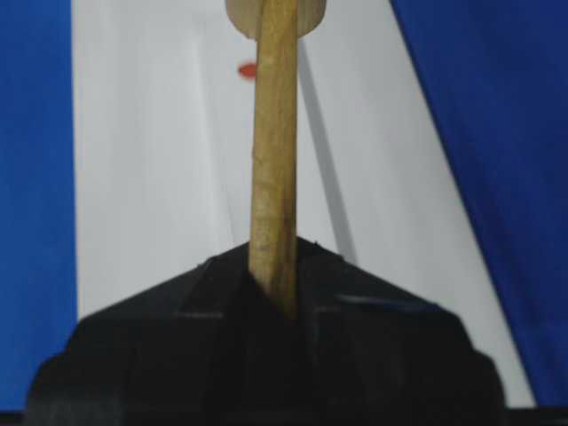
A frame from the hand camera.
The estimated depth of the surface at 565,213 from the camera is 34.7 centimetres.
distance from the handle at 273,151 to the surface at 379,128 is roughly 26.6 centimetres
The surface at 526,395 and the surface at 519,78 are 21.2 centimetres apart.
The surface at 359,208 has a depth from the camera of 35.3 centimetres.
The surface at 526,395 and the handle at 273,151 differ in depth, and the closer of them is the handle at 273,151.
